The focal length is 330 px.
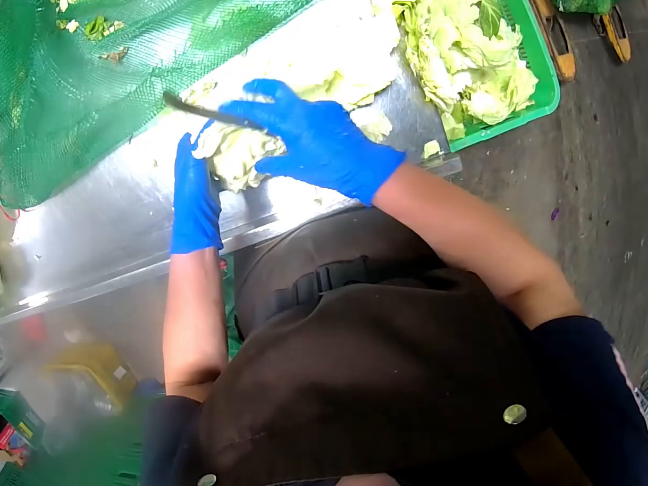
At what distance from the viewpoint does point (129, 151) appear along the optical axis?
450mm

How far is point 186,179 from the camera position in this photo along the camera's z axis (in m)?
0.328

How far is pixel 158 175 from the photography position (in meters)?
0.469

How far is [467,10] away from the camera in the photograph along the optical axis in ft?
1.341

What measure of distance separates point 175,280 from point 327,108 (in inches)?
9.66

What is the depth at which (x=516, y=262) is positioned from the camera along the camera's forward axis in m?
0.266

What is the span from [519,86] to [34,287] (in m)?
1.277

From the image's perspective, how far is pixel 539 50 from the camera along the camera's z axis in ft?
1.861

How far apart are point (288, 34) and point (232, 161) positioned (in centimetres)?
21.9

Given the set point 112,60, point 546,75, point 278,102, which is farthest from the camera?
point 546,75

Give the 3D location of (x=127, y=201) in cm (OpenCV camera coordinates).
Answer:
(-33.6, -6.4, 48.9)

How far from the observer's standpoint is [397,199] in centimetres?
29.5

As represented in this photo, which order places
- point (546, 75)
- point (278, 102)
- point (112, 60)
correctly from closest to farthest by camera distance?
point (278, 102), point (112, 60), point (546, 75)

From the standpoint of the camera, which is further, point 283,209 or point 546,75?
point 546,75

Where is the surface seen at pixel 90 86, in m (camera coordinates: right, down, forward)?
(-0.350, -0.227, 0.357)

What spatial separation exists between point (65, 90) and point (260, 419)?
507mm

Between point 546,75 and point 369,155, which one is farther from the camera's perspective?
point 546,75

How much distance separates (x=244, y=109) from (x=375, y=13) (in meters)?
0.242

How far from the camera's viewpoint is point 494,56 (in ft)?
1.484

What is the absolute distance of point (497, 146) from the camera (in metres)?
1.175

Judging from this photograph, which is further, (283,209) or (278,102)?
(283,209)

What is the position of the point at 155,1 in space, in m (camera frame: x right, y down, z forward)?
(-0.259, -0.365, 0.351)

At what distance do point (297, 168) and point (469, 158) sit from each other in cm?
110.8
